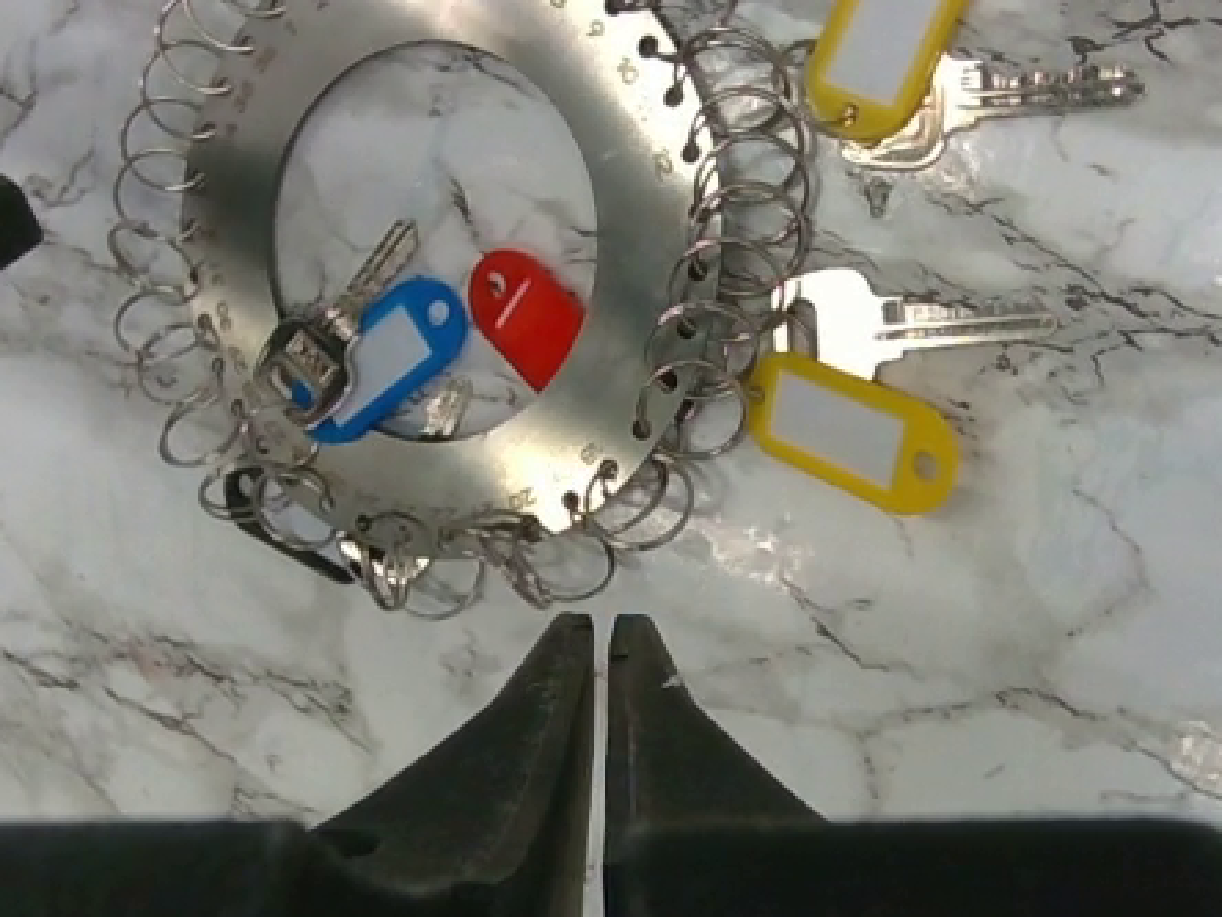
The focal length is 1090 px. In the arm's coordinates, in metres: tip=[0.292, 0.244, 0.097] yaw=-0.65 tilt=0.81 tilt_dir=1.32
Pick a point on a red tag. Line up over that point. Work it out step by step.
Red tag: pixel (532, 318)
Going straight down, the gripper lands at: (767, 538)
Gap right in the image ~ -0.052 m
Gap up in the image ~ 0.045 m
Image right, in the arm's axes = (cos(yaw), sin(yaw)) = (cos(-0.65), sin(-0.65)) = (0.796, -0.605)
Image up, in the arm's axes = (-sin(yaw), cos(yaw)) = (0.605, 0.796)
Move = gap right * image right + gap up * image up = -0.052 * (0.796, -0.605) + 0.045 * (0.605, 0.796) = (-0.014, 0.067) m
New position = tip + move = (0.292, 0.244) + (-0.014, 0.067) = (0.278, 0.311) m
Distance to move = sqrt((-0.014)**2 + 0.067**2) = 0.068 m
Lined up before the move (within 0.02 m)? 0.068 >= 0.02, so no
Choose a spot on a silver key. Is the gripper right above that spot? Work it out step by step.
Silver key: pixel (868, 331)
Going straight down, the gripper lands at: (767, 538)
Gap right in the image ~ 0.021 m
Gap up in the image ~ 0.042 m
Image right, in the arm's axes = (cos(yaw), sin(yaw)) = (cos(-0.65), sin(-0.65)) = (0.796, -0.605)
Image up, in the arm's axes = (-sin(yaw), cos(yaw)) = (0.605, 0.796)
Move = gap right * image right + gap up * image up = 0.021 * (0.796, -0.605) + 0.042 * (0.605, 0.796) = (0.042, 0.021) m
New position = tip + move = (0.292, 0.244) + (0.042, 0.021) = (0.334, 0.265) m
Distance to move = sqrt(0.042**2 + 0.021**2) = 0.047 m
Lined up (within 0.02 m)? 0.047 >= 0.02, so no
